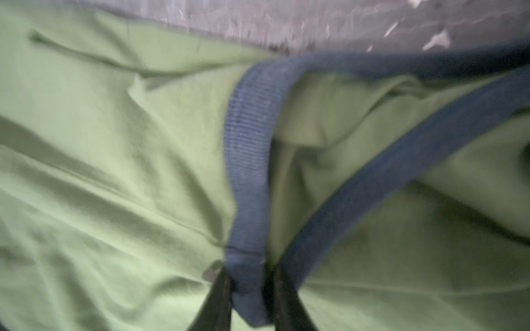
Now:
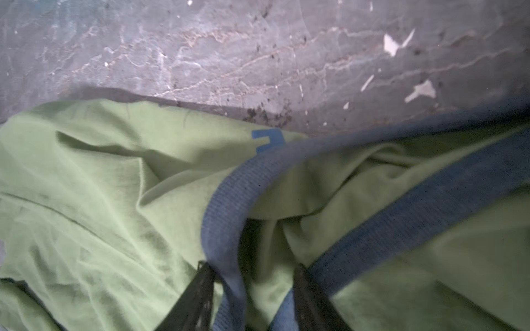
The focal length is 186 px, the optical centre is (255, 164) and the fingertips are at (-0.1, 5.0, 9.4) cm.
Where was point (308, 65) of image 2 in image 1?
[337, 7]
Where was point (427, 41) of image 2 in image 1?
out of view
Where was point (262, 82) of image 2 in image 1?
[289, 18]
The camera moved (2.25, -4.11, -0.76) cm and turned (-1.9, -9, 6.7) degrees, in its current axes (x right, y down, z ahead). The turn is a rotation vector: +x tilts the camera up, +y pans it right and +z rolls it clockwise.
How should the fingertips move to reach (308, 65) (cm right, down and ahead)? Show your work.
In image 1: (337, 7)
Lens distortion: small
Without the rotation = (337, 7) rotated by (1.9, 9, -6.7) degrees = (356, -29)
Shift in y = -29 - 65 = -94 px
Pixels from centre = -29 - 164 = -193 px
Depth = (focal length * move down - pixels from centre * move ahead) / shift = (186 * (-4.11) - (-193) * (-0.76)) / (-94) = (-764.46 - 146.68) / (-94) = -911.14 / (-94) = 9.7 cm
Right of the camera ~ 2.8 cm
Down from the camera ~ -4.9 cm
Offset = (right, down, depth) - fingertips = (2.8, -4.9, 9.7) - (-0.1, 5.0, 9.4) = (2.9, -9.9, 0.3) cm
Would the fingertips close on that exact spot? no
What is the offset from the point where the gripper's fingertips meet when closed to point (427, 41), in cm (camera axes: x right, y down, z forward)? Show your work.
In image 1: out of view, so can't triangulate
Estimated depth ~ 8.2 cm
Right of the camera ~ 7.7 cm
Down from the camera ~ -5.1 cm
Offset = (right, down, depth) - fingertips = (7.7, -5.1, 8.2) - (-0.1, 5.0, 9.4) = (7.8, -10.1, -1.2) cm
Would the fingertips close on that exact spot? no
